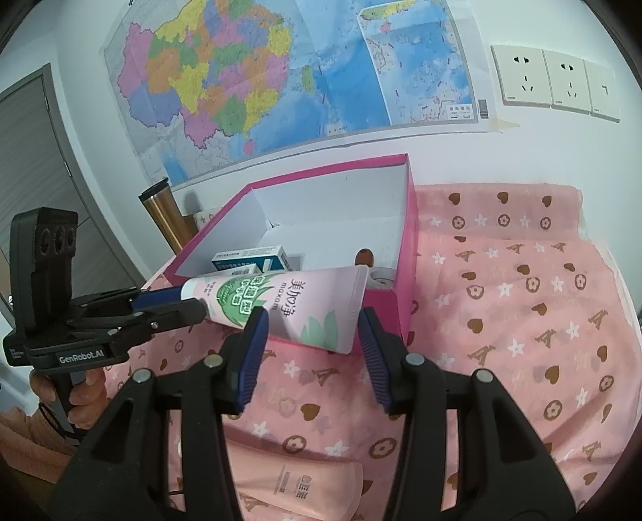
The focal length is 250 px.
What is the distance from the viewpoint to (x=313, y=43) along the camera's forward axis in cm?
26.5

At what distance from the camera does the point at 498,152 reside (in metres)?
0.250

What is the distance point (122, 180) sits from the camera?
776 millimetres

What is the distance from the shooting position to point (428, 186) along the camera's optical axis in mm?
326

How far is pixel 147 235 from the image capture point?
0.957 m

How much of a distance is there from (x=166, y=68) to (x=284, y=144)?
0.363m

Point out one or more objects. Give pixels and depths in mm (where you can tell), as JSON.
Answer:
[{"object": "pink patterned cloth", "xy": [500, 312], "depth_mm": 192}, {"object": "tube", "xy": [296, 305]}, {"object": "golden flask", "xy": [163, 215], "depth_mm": 493}, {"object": "box", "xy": [321, 172], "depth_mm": 364}]

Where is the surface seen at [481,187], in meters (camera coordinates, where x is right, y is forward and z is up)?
(0.239, 0.282, 0.093)

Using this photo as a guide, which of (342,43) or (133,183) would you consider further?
(133,183)

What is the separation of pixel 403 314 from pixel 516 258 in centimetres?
19.2

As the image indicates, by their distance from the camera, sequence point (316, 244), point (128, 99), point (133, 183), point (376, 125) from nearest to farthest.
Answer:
point (376, 125), point (316, 244), point (128, 99), point (133, 183)

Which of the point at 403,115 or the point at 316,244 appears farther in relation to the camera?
the point at 316,244

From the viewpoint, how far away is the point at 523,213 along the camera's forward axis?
0.251 m

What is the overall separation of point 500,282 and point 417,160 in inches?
8.17

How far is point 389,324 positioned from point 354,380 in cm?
7.7

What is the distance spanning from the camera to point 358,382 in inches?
7.95

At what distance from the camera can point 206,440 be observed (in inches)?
1.51

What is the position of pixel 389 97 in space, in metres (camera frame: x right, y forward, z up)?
(0.107, 0.282, 0.214)
